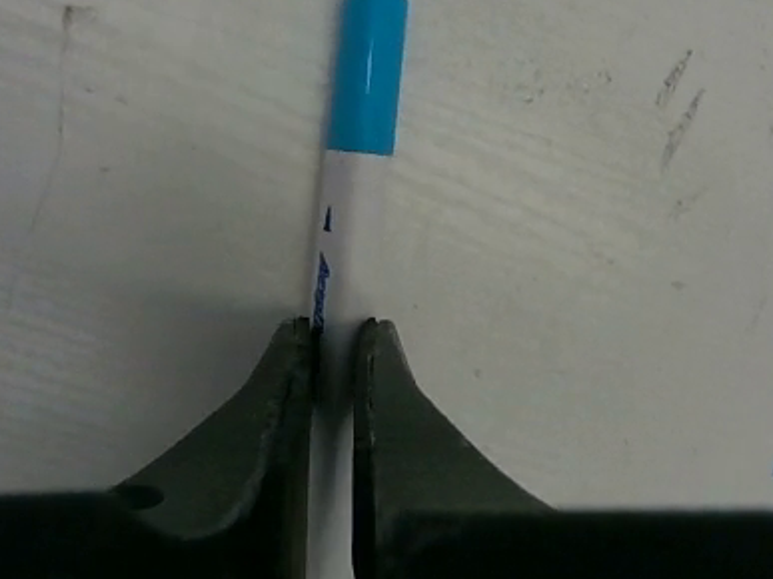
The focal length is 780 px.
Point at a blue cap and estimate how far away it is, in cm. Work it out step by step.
Position in the image: (372, 26)
Edges: (336, 67), (400, 73)
Size in the image = √((400 - 336)² + (73 - 67)²) = 64 px
Actual size ≈ 1.2 cm
Distance = focal length × actual size / size in the image = 780 × 1.2 / 64 = 14.6 cm
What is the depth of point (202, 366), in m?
0.148
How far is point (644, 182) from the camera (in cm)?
16.9
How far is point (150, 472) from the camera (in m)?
0.078
